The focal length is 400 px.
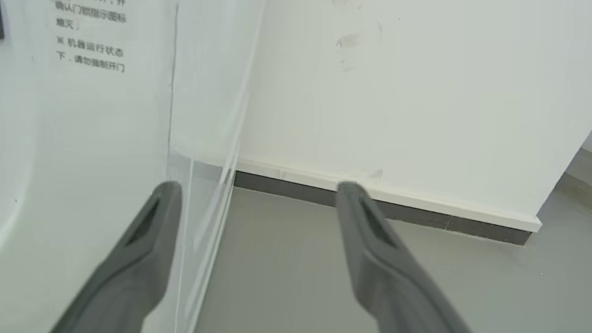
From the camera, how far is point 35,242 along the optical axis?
218 millimetres

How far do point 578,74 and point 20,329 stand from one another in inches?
36.90

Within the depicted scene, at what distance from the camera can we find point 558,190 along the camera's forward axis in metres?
1.239

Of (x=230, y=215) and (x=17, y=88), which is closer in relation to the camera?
(x=17, y=88)

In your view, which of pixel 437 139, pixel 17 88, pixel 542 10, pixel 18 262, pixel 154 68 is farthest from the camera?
pixel 437 139

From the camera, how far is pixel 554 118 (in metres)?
0.821

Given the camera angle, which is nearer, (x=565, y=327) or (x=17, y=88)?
(x=17, y=88)

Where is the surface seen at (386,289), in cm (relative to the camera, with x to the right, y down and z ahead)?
(1.9, 2.6, 8.4)

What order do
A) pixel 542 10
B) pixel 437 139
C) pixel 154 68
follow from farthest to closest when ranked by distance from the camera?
pixel 437 139 → pixel 542 10 → pixel 154 68

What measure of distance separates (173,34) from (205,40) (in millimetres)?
62

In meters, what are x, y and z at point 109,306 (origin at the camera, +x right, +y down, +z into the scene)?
(-0.035, 0.026, 0.069)

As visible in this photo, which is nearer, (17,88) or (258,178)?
(17,88)

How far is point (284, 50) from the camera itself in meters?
0.791

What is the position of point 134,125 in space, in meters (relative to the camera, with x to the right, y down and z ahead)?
(-0.076, -0.020, 0.178)

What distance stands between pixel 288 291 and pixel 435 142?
0.440 meters

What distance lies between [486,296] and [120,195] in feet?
2.584

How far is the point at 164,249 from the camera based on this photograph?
8.8cm

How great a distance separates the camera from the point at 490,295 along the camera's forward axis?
0.798 metres

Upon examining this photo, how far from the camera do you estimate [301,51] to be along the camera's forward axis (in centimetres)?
79.1

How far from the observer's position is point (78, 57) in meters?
0.161

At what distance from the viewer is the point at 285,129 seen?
34.25 inches

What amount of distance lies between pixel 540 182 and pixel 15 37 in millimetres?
974

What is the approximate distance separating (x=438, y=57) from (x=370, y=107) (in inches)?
6.11
